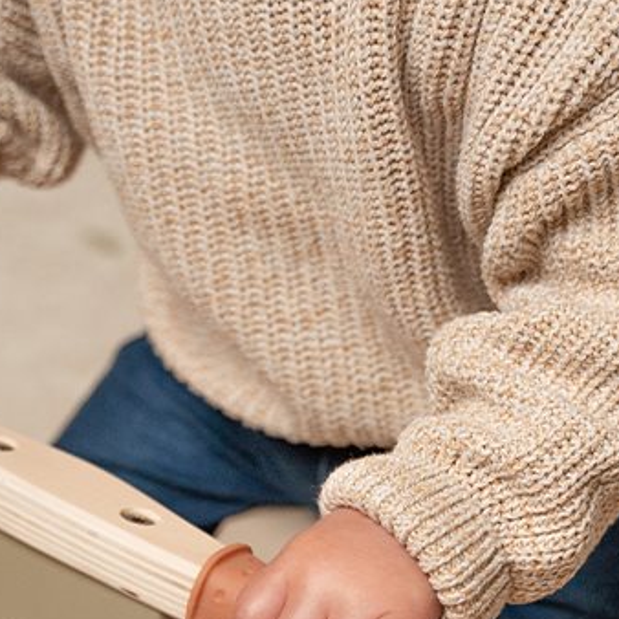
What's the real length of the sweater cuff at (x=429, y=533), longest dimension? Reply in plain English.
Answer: From one end to the other, the sweater cuff at (x=429, y=533) is roughly 2.5in.
